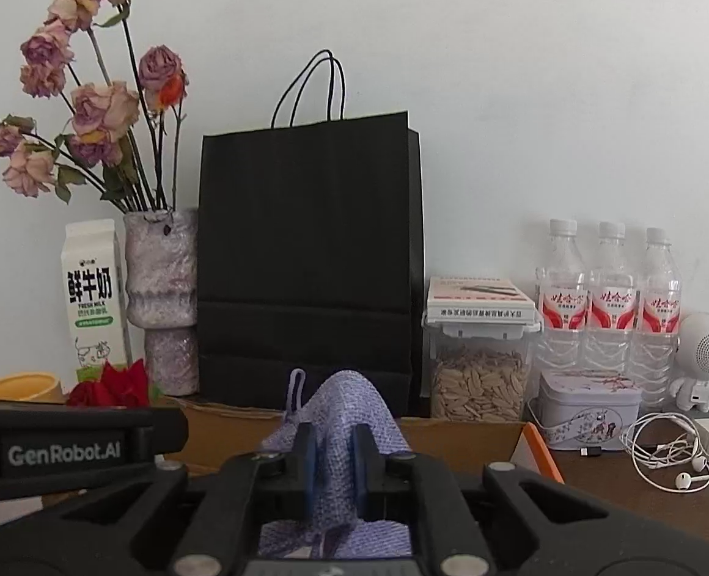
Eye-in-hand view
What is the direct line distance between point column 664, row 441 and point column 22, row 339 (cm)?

111.8 cm.

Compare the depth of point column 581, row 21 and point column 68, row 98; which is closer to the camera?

Point column 581, row 21.

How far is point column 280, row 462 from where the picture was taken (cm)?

9.6 cm.

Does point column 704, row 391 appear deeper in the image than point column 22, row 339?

No.

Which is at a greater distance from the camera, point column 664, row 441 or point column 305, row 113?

Point column 305, row 113.

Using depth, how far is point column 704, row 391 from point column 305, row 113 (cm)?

61.3 cm.

